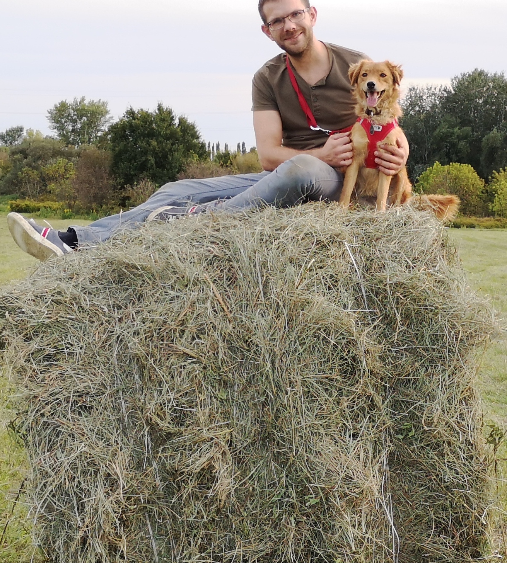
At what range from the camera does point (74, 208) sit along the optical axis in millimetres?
34289

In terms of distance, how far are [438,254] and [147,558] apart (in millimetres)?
1930

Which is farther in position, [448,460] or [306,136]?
[306,136]

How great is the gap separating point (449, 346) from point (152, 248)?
1.44 meters

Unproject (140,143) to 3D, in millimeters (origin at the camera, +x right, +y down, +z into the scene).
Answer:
(-5433, -6679, 33217)

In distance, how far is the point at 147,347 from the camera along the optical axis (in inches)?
114

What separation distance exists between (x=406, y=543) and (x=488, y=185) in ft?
122

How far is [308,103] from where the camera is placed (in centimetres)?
485

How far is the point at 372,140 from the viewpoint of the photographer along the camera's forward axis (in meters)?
4.12

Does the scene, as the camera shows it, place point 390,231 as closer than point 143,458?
No

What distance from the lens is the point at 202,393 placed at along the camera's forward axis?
287 centimetres

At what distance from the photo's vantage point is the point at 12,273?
13.5m

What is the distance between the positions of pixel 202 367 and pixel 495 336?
140cm

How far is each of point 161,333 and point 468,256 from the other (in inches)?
624

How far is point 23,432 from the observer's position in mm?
2959

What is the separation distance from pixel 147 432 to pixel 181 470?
207 millimetres

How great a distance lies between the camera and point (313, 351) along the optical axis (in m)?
2.98

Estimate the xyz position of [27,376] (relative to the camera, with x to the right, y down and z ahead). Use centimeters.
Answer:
(-95, 40, 291)

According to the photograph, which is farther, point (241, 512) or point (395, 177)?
point (395, 177)

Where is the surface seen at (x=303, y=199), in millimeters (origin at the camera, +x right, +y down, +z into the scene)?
(306, -507, 4218)

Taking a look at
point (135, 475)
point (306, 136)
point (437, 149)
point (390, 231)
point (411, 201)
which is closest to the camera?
point (135, 475)

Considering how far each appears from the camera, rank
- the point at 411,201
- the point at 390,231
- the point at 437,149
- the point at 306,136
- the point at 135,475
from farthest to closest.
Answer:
the point at 437,149 → the point at 306,136 → the point at 411,201 → the point at 390,231 → the point at 135,475

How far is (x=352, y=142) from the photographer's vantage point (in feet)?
13.9
